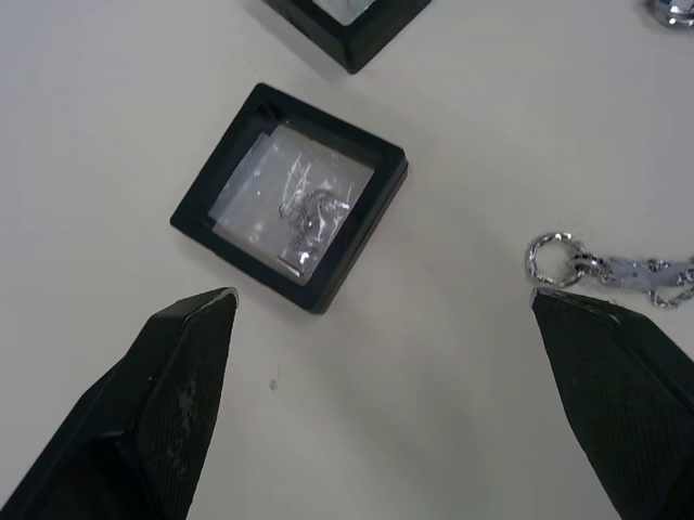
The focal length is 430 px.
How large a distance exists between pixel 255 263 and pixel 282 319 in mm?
25

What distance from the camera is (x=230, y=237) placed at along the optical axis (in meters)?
0.18

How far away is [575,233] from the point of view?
0.15 m

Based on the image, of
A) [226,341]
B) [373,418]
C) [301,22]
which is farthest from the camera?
[301,22]

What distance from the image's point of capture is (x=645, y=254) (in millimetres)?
146

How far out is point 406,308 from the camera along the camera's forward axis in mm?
161

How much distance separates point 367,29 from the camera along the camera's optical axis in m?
0.17

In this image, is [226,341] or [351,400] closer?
[226,341]

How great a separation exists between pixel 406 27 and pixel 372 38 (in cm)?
2.2

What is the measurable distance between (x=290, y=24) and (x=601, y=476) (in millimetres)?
207

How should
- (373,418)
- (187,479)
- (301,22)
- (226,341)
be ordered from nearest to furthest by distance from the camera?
(187,479)
(226,341)
(373,418)
(301,22)

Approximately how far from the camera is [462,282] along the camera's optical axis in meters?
0.16

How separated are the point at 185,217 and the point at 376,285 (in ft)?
0.26

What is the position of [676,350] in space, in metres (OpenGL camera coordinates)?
(0.051, -0.014, -0.066)

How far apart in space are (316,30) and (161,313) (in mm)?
150

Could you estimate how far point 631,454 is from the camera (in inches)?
2.64

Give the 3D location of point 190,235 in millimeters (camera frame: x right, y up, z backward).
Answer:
(-62, 9, -169)

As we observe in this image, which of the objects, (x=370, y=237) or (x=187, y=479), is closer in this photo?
(x=187, y=479)

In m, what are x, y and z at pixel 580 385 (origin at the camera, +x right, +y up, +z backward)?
(0.045, -0.024, -0.082)

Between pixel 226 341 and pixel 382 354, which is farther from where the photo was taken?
pixel 382 354

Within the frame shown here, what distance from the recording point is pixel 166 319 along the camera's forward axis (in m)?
0.07

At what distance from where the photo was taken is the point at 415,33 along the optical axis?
7.35 inches
